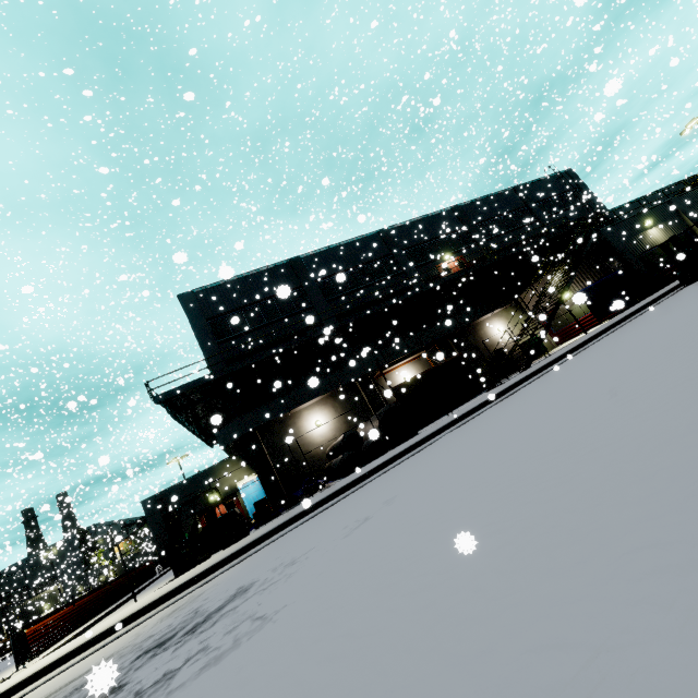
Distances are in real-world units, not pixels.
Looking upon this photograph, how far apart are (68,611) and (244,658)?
1607cm

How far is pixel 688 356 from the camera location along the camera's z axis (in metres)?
4.19

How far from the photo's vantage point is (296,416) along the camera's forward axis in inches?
859

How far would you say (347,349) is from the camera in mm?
24016

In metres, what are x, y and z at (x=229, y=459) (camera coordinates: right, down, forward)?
(-9.39, 8.71, 27.45)

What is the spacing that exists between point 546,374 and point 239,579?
10827 millimetres

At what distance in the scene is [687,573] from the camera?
130cm

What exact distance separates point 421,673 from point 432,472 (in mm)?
4676

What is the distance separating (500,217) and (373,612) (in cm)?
3600

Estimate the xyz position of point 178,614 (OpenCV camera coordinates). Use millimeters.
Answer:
(-3078, 4789, 6293)

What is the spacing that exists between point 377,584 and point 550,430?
2.99 meters

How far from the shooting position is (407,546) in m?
3.19

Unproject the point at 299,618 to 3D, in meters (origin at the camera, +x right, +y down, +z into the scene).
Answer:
(-0.42, 2.27, 2.94)

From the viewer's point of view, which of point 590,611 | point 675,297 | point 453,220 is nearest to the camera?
point 590,611

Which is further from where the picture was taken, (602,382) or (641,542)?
(602,382)

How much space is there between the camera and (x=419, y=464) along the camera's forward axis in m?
7.99

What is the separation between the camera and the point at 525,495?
2.82 meters

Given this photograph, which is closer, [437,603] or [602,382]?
[437,603]

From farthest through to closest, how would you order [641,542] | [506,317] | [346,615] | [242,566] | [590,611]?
[506,317], [242,566], [346,615], [641,542], [590,611]

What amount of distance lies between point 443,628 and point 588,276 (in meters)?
27.6

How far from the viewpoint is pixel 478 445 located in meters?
6.12

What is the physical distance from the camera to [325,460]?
69.4ft
